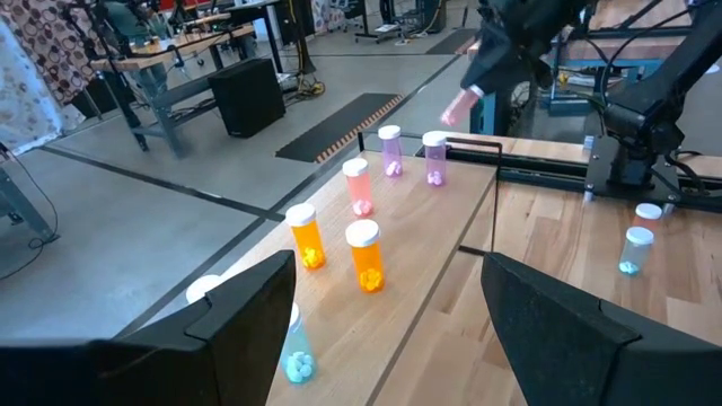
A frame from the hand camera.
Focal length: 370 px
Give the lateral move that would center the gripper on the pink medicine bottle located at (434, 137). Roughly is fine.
right: 3 in
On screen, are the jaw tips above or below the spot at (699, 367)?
above
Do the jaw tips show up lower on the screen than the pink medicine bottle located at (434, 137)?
yep
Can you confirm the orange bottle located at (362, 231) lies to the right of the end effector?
nope
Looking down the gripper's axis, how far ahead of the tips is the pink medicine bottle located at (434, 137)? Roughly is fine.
13 in
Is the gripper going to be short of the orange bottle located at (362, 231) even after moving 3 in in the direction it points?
yep
